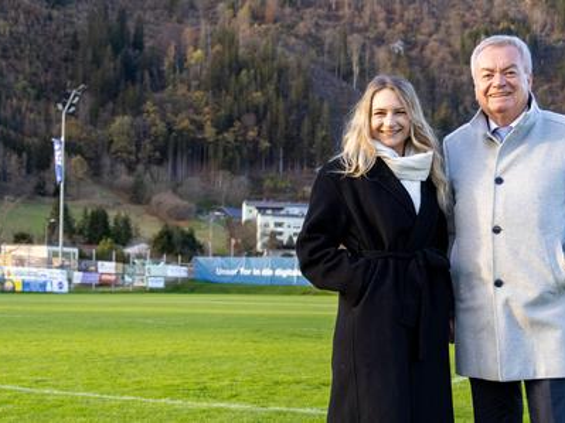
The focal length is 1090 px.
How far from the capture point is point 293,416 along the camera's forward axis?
24.3 feet

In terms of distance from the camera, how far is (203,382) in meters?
9.38

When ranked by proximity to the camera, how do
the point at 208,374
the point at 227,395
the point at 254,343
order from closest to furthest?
the point at 227,395
the point at 208,374
the point at 254,343

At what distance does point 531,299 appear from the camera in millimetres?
4100

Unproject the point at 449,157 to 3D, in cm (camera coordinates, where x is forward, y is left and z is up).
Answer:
(434, -67, 21)

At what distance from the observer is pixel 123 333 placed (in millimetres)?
16271

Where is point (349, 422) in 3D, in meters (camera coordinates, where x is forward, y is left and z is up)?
(4.26, -0.26, -0.82)

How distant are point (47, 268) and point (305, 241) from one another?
46961mm

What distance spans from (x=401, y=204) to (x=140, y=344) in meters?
10.1

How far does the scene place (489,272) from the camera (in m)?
4.14

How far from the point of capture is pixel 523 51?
165 inches

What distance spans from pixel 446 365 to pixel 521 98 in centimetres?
108

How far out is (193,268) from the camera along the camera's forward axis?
60.3 m

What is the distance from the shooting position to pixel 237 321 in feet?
67.3

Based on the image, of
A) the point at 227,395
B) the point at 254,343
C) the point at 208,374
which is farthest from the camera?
the point at 254,343

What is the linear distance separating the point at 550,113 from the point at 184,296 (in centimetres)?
4101

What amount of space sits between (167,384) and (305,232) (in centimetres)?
531

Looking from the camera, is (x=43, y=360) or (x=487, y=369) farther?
(x=43, y=360)

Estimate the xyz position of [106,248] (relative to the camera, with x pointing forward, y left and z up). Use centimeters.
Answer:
(7406, 1188, -249)

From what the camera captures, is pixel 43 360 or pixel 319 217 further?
pixel 43 360

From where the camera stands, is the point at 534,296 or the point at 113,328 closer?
the point at 534,296

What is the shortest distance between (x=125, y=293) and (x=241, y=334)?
34.1 meters

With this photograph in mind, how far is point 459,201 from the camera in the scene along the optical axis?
13.9 ft
